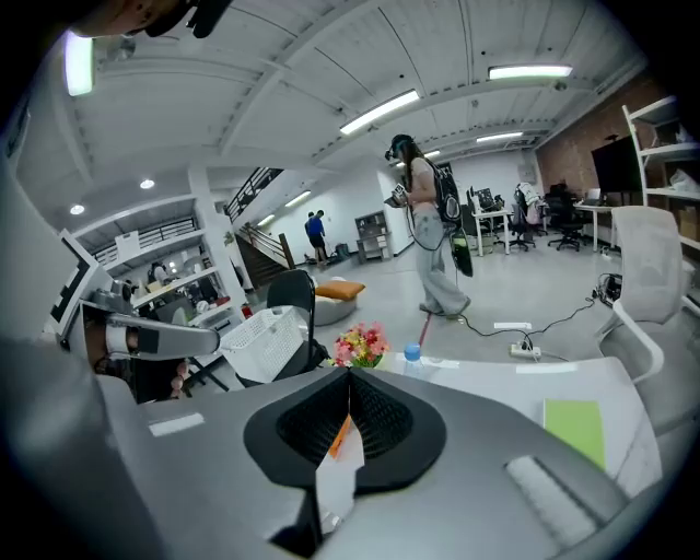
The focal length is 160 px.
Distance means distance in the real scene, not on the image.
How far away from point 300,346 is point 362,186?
4.42 meters

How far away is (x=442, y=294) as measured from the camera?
4.014 ft

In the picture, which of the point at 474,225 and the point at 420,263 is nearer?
the point at 420,263

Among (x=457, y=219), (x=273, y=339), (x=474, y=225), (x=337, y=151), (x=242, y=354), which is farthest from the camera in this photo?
(x=337, y=151)

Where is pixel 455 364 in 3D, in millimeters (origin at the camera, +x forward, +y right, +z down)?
(436, 328, 245)

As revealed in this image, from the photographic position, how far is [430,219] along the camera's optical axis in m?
1.08

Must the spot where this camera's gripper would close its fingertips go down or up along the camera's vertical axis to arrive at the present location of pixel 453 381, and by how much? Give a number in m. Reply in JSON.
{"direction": "down", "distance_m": 0.218}

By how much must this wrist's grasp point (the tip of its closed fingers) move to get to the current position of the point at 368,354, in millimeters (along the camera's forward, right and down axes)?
(314, 54, 131)

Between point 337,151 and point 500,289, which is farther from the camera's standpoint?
point 337,151

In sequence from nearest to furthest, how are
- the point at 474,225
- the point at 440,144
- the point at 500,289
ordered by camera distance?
the point at 500,289 → the point at 474,225 → the point at 440,144

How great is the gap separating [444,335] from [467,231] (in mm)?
2567

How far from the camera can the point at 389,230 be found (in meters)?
4.09

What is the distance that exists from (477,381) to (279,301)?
3.067 ft

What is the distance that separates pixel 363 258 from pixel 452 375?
4.32 meters

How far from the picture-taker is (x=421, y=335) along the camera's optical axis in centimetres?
123.9

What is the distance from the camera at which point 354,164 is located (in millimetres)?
3876

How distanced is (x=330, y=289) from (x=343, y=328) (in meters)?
0.47

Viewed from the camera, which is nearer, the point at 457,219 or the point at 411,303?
the point at 457,219

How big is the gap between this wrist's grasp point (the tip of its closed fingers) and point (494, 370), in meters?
0.53

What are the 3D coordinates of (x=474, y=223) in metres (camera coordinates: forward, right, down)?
(2.446, 2.210, -1.116)

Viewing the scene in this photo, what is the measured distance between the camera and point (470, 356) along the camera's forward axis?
87.8cm

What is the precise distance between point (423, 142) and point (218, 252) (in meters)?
5.22

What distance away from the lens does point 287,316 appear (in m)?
0.75

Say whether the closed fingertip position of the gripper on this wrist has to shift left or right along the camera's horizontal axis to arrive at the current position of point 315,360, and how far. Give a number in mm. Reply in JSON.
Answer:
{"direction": "left", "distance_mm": 152}

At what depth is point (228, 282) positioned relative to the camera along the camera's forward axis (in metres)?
1.86

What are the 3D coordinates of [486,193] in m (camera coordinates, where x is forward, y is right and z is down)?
(2.067, 2.252, -1.545)

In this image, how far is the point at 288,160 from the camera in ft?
8.92
